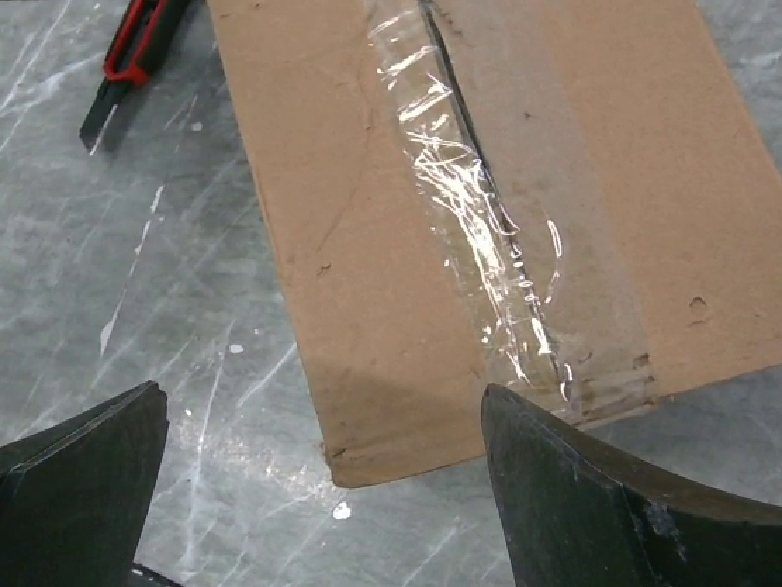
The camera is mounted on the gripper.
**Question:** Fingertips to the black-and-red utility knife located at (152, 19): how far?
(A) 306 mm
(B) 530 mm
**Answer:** A

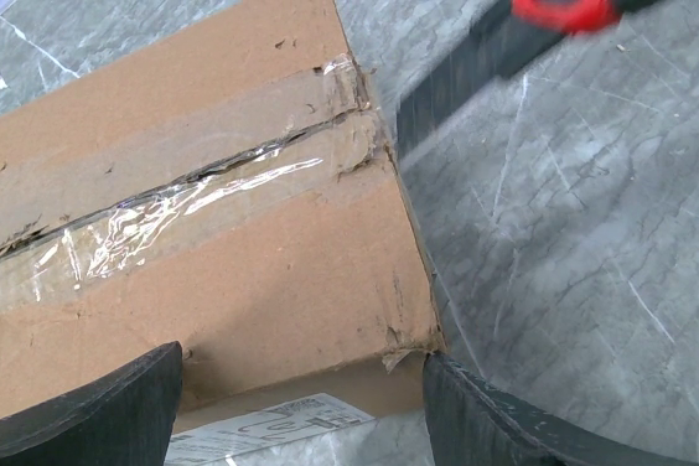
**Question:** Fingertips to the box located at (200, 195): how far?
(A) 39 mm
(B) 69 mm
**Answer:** B

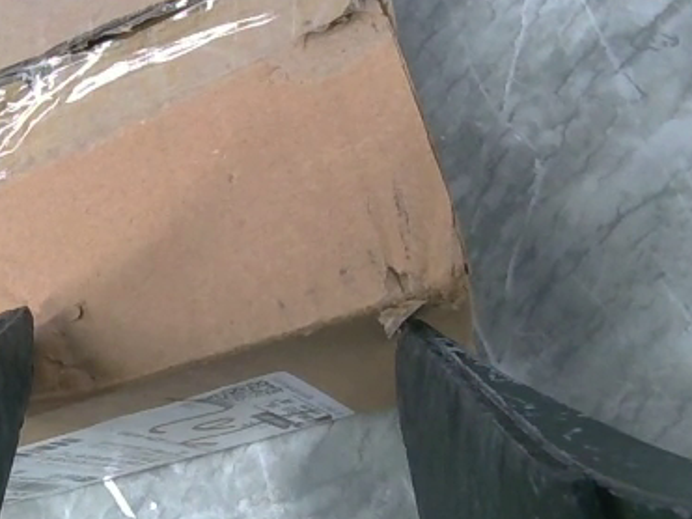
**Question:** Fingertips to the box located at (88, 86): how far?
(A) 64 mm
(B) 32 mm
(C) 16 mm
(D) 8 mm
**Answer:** A

